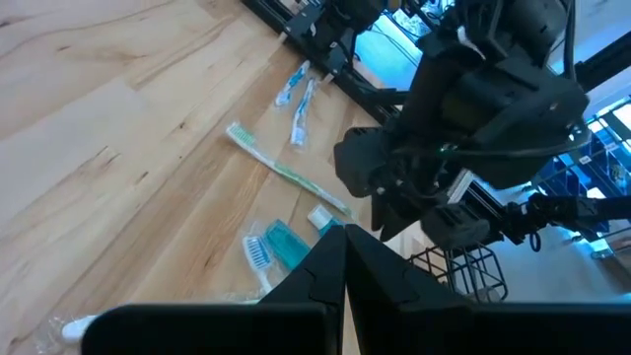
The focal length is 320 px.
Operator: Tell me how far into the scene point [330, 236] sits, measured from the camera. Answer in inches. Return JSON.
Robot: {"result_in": 3.7}
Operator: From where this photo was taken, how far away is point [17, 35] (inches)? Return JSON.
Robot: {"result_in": 10.5}
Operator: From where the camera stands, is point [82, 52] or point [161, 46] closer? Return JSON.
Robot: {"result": "point [82, 52]"}
